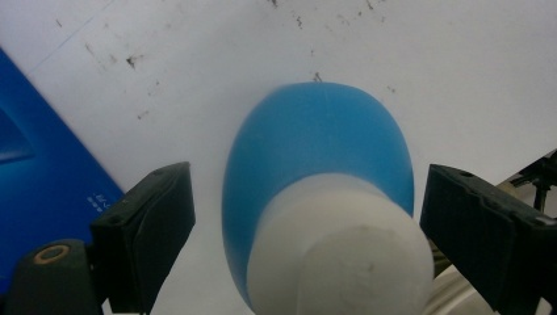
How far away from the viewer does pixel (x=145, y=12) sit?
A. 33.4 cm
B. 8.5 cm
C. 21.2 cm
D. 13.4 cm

C.

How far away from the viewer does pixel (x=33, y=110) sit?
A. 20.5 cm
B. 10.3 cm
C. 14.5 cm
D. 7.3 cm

A.

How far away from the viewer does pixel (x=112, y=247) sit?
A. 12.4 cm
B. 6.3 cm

B.

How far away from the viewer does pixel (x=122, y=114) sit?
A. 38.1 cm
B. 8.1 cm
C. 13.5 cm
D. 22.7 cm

D.

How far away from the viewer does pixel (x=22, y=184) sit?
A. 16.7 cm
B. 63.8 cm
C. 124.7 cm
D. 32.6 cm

A.

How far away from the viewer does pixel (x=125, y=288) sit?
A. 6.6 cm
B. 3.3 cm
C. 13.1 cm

A.

